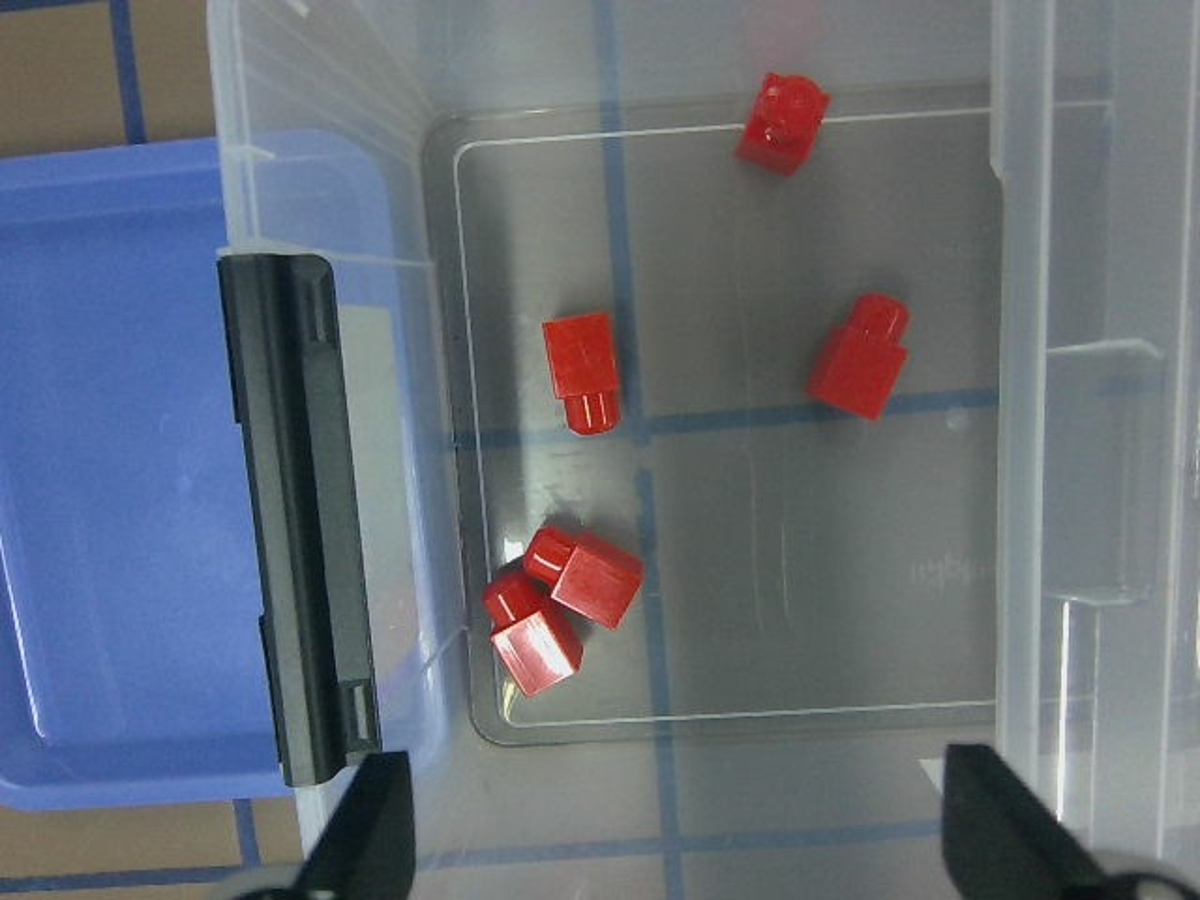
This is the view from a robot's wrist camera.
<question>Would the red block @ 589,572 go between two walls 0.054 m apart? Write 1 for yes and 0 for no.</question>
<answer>1</answer>
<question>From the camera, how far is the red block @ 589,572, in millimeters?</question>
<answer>420 mm</answer>
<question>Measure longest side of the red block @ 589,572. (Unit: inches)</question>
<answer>2.2 in</answer>
